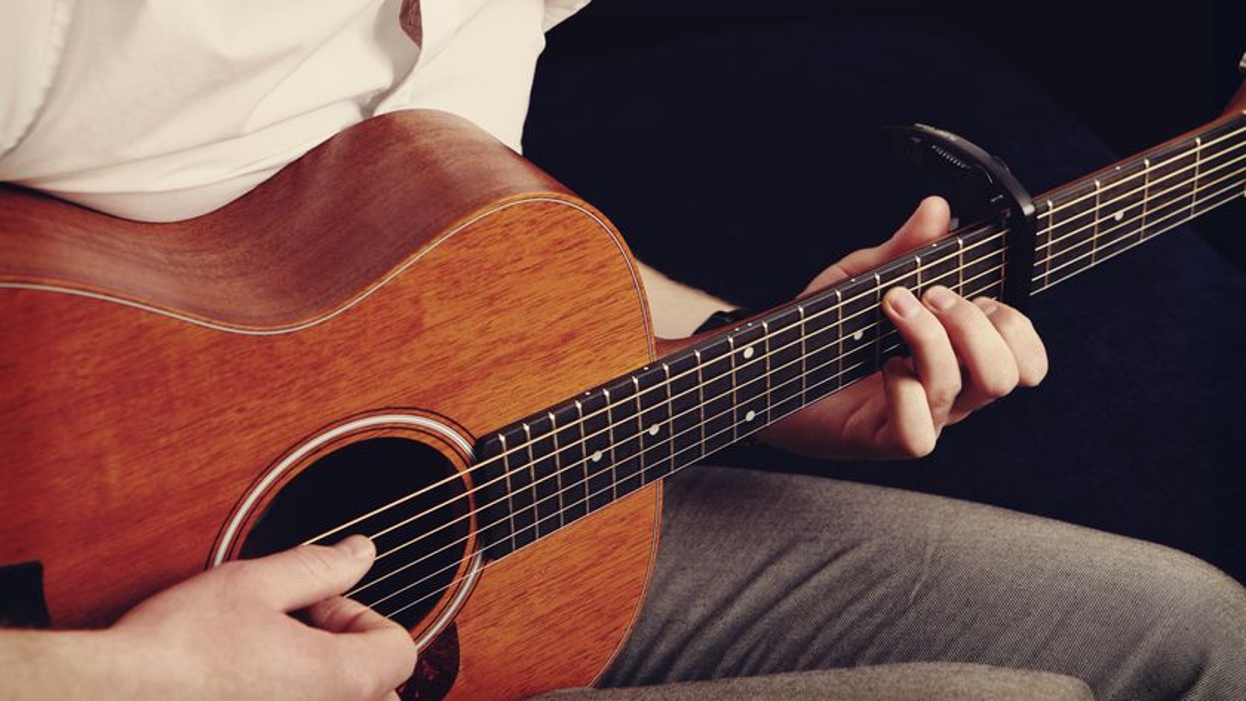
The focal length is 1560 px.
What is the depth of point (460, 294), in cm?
65.9
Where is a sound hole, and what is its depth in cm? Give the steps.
Pixel: (395, 529)
Edges: (282, 491), (466, 544)
Apparent size = √((466 - 282)² + (544 - 491)²) = 191 px
Actual size ≈ 8.4 cm
Depth = focal length · actual size / apparent size = 1560 · 8.4 / 191 = 68.6 cm
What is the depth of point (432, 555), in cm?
67.9
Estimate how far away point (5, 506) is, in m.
0.588
